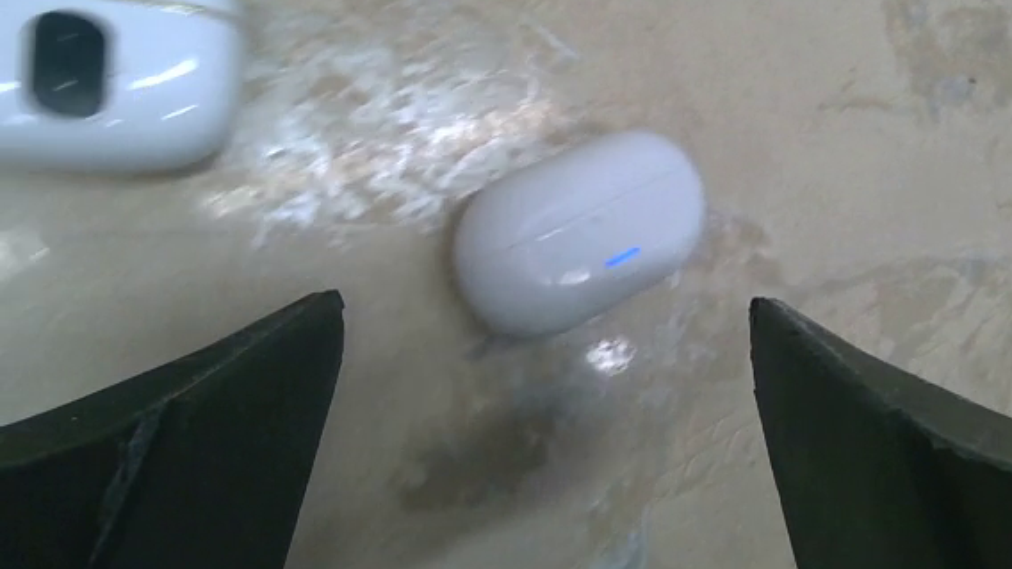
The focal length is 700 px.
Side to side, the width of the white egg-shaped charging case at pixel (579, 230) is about 3.8 centimetres.
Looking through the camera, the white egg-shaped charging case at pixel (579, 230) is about 16.1 centimetres away.
